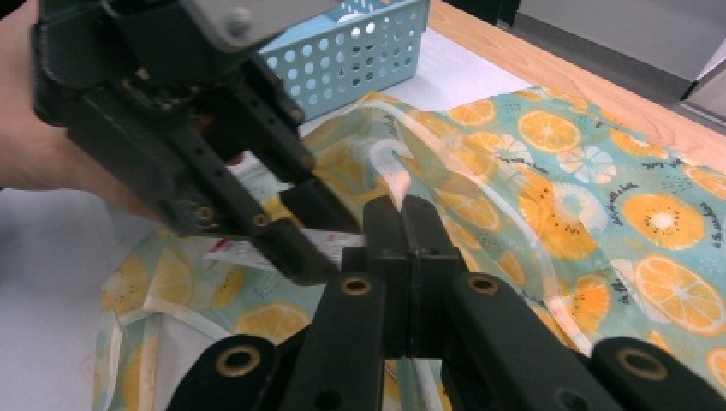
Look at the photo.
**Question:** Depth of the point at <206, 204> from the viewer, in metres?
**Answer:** About 0.136 metres.

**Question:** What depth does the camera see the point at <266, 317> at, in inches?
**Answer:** 8.8 inches.

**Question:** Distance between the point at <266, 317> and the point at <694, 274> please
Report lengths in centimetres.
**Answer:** It's about 26.6 centimetres.

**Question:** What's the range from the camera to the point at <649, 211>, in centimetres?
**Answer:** Approximately 26.0 centimetres.

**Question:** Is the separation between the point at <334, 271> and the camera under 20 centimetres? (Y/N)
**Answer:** Y

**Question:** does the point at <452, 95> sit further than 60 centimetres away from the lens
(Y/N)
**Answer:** N

